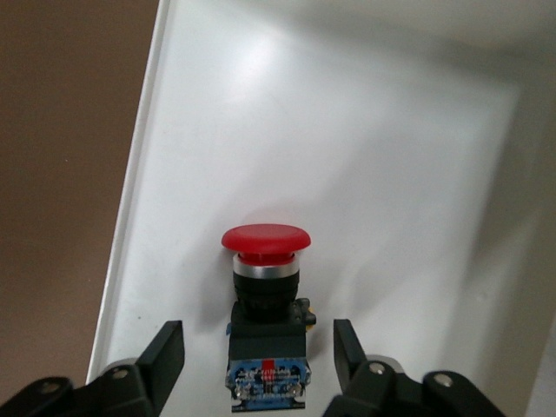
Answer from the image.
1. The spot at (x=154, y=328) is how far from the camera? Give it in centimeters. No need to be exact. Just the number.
17
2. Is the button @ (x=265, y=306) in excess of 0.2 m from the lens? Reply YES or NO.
NO
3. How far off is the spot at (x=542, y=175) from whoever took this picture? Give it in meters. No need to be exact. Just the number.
0.17
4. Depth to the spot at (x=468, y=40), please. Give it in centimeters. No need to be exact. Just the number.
17
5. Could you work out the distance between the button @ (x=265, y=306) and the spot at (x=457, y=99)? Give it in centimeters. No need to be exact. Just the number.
14
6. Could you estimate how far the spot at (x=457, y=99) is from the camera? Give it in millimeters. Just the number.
168
